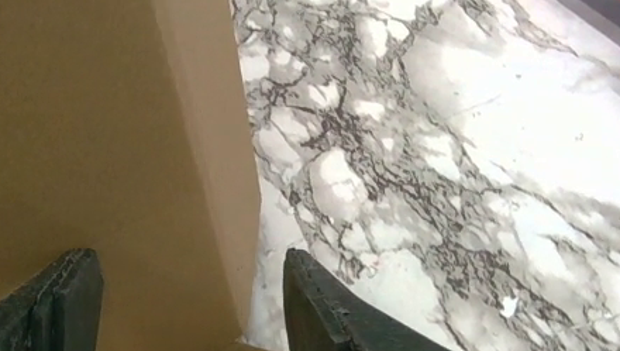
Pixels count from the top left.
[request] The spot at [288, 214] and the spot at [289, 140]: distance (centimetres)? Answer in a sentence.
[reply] As the crow flies, the spot at [288, 214] to the spot at [289, 140] is 4.3 centimeters.
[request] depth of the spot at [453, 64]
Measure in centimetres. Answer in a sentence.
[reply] The spot at [453, 64] appears at a camera distance of 32.0 centimeters.
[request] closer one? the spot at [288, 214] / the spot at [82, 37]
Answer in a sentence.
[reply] Between the spot at [288, 214] and the spot at [82, 37], the one more in the foreground is the spot at [82, 37].
